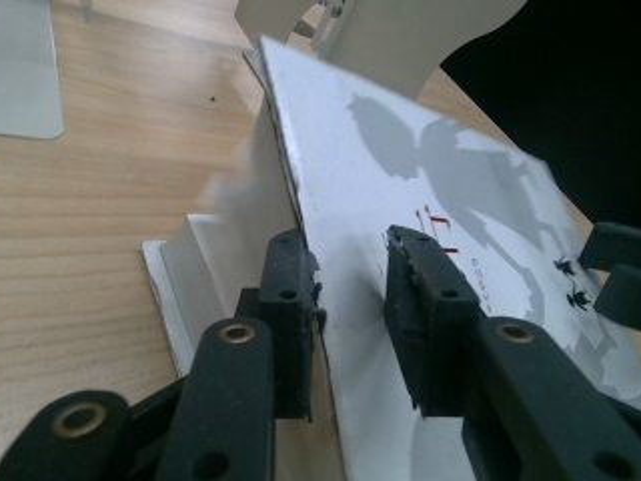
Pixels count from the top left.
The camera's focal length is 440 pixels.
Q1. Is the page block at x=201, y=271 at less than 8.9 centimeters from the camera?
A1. No

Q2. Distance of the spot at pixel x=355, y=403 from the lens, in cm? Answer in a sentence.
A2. The spot at pixel x=355, y=403 is at a depth of 9.1 centimeters.

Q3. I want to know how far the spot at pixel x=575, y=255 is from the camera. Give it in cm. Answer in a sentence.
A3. The spot at pixel x=575, y=255 sits 23.4 centimeters from the camera.

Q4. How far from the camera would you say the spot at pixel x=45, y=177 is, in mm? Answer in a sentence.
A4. The camera sees the spot at pixel x=45, y=177 at a depth of 177 millimeters.

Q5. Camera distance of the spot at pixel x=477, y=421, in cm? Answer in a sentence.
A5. In this image, the depth of the spot at pixel x=477, y=421 is roughly 7.1 centimeters.

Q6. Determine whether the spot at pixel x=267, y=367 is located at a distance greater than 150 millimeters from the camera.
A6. No

